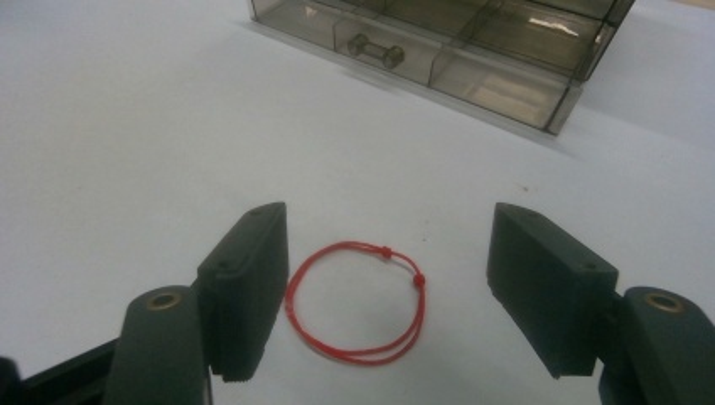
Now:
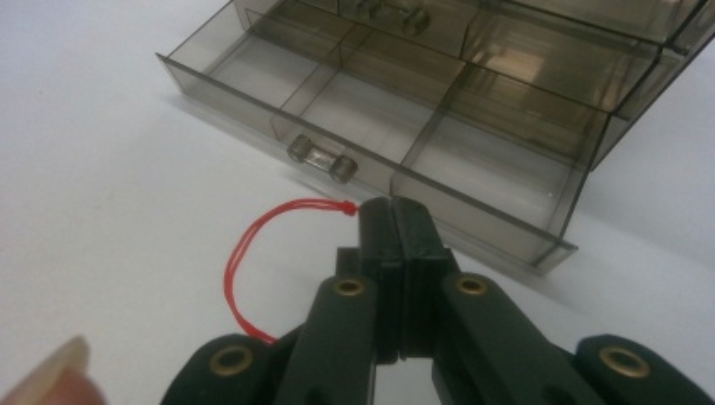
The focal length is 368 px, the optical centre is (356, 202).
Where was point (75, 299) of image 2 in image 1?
[166, 137]
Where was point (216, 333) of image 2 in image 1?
[288, 161]
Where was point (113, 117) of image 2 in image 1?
[193, 32]
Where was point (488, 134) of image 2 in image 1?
[503, 58]
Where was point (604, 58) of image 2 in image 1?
out of view
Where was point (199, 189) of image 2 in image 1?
[269, 77]
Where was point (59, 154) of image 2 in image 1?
[148, 51]
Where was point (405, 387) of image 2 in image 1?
[448, 198]
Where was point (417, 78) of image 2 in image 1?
[446, 19]
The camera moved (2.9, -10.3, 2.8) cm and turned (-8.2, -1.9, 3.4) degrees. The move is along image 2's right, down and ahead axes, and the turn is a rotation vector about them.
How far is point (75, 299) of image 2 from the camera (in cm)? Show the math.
Same point in image 1: (166, 137)
Lens distortion: small
Without the rotation = (166, 137) rotated by (8.2, 1.9, -3.4) degrees = (170, 94)
Shift in y = 94 − 299 = -205 px
Pixels from centre = 94 − 202 = -108 px
Depth = (focal length × move down − pixels from centre × move ahead) / shift = (368 × (-10.3) − (-108) × 2.8) / (-205) = (-3790.4 − (-302.4)) / (-205) = -3488 / (-205) = 17.0 cm
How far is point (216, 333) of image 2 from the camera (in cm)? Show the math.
Same point in image 1: (288, 161)
Lens distortion: small
Without the rotation = (288, 161) rotated by (8.2, 1.9, -3.4) degrees = (295, 111)
Shift in y = 111 − 333 = -222 px
Pixels from centre = 111 − 202 = -91 px
Depth = (focal length × move down − pixels from centre × move ahead) / shift = (368 × (-10.3) − (-91) × 2.8) / (-222) = (-3790.4 − (-254.8)) / (-222) = -3535.6 / (-222) = 15.9 cm
